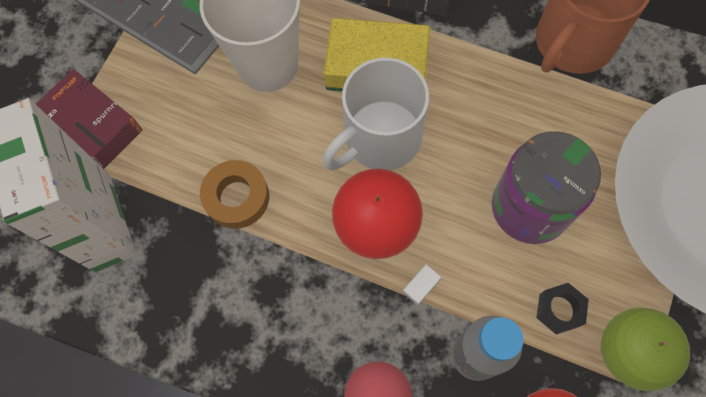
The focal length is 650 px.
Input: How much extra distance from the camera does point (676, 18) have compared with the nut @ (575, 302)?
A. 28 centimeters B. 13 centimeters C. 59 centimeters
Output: C
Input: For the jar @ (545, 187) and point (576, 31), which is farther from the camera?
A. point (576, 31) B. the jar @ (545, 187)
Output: A
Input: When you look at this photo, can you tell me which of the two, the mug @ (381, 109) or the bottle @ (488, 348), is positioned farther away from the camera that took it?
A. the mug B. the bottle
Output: A
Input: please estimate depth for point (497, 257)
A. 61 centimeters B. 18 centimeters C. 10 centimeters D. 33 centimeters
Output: A
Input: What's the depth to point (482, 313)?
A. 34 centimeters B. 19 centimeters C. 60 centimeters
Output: C
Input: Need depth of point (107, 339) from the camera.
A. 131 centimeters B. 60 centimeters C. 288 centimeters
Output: B
